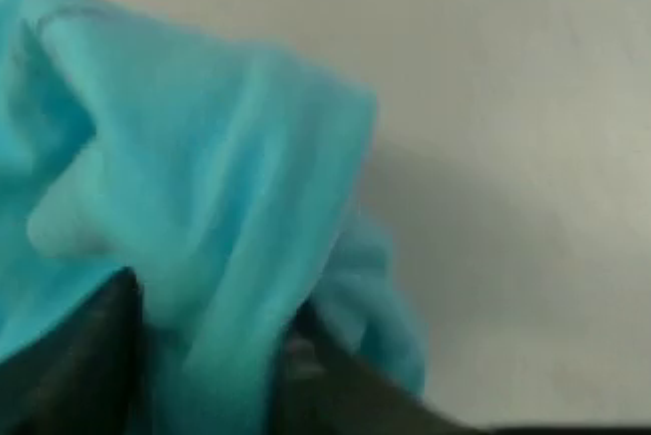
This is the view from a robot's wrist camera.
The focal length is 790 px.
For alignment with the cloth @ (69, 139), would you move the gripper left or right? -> left
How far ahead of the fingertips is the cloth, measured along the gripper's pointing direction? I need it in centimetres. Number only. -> 3.5
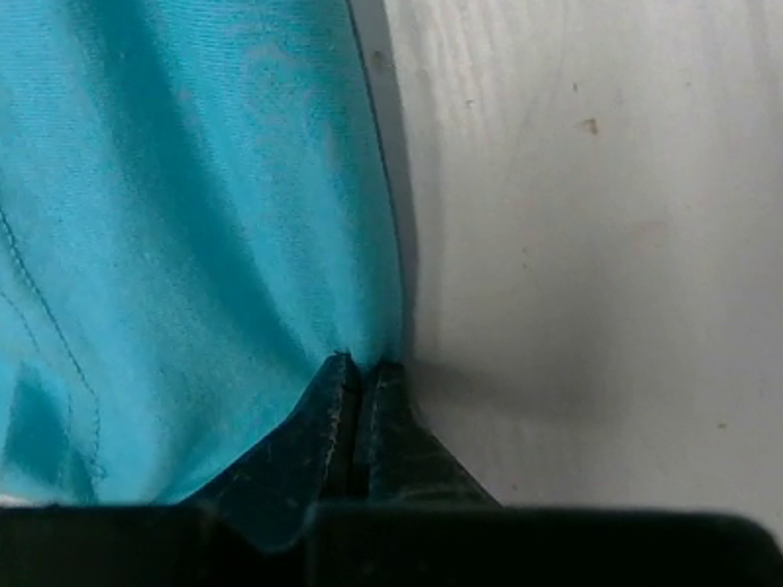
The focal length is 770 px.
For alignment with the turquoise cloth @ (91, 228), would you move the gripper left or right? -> left
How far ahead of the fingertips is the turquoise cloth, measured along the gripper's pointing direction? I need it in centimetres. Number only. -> 1.0
